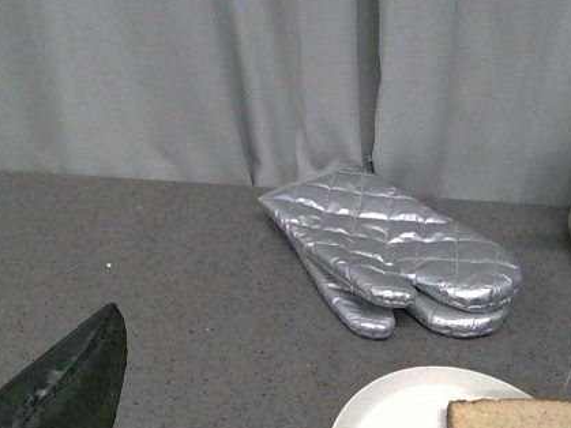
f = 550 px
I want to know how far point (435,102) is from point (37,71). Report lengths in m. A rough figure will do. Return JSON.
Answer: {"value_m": 0.47}
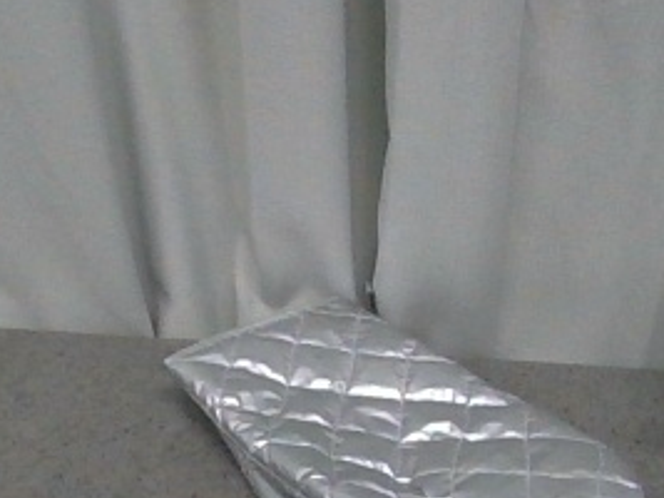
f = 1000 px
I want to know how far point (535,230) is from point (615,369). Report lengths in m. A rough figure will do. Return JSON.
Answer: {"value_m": 0.12}
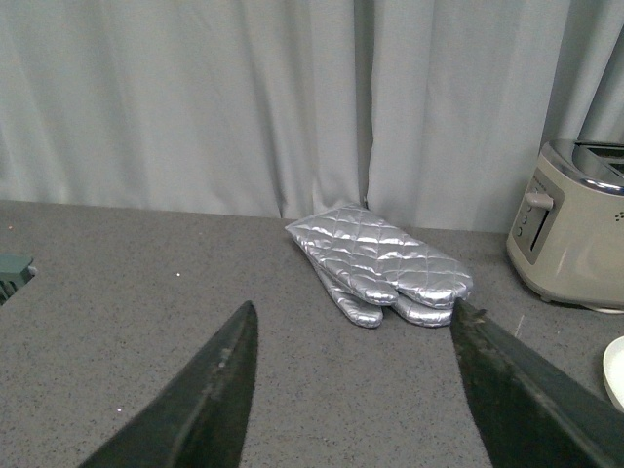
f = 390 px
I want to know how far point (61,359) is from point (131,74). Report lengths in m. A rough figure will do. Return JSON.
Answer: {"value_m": 0.42}
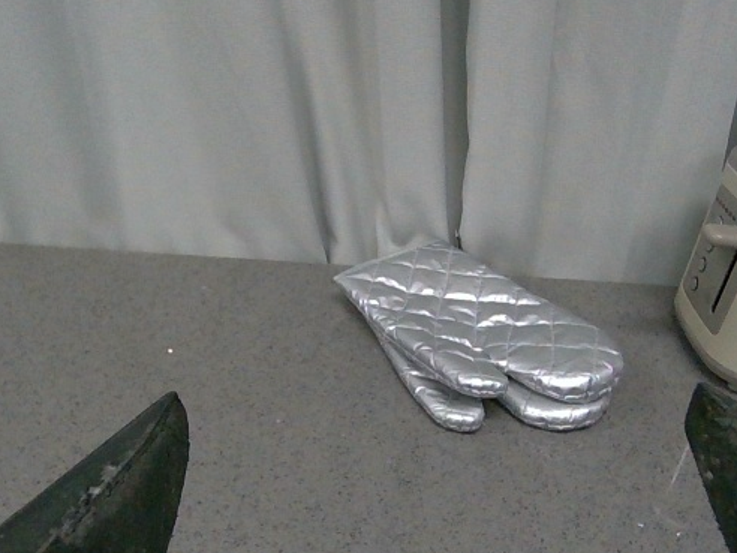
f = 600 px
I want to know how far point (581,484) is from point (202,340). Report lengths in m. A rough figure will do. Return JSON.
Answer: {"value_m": 0.36}
